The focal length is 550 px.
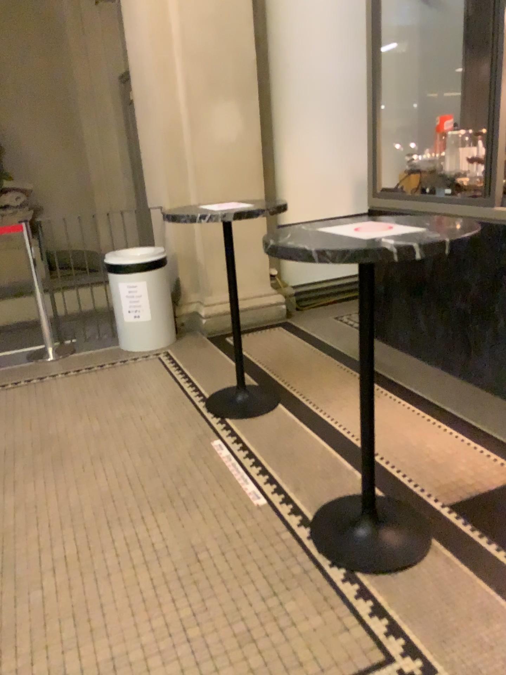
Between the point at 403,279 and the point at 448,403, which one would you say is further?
the point at 403,279

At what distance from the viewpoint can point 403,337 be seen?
3721mm

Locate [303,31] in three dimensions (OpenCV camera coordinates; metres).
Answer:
(0.41, -2.39, 4.43)

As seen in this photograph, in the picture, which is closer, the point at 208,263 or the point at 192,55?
the point at 192,55

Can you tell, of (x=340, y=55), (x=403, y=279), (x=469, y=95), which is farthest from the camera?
(x=340, y=55)

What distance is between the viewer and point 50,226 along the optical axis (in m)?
4.67

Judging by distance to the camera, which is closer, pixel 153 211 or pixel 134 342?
pixel 134 342

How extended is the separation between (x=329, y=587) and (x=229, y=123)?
3390 millimetres

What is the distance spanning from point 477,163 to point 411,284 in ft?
2.73

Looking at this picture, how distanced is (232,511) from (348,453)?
0.65m

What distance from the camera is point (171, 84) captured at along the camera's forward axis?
4.01m

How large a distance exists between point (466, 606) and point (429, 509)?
0.47 m

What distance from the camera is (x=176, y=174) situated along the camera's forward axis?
4312 millimetres

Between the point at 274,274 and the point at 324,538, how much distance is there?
9.43 ft

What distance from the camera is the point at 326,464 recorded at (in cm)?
250

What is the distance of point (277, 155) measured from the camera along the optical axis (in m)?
4.62

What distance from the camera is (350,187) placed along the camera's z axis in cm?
500

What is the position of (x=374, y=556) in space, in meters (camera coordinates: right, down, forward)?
(0.42, 0.78, 1.90)

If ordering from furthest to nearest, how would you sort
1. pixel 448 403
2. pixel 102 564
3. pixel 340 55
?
pixel 340 55 → pixel 448 403 → pixel 102 564

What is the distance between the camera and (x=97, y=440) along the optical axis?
113 inches

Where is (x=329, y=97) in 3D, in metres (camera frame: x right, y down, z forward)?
(0.65, -1.96, 4.68)

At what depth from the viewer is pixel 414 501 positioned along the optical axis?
2188 mm

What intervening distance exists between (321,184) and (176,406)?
2.60 metres
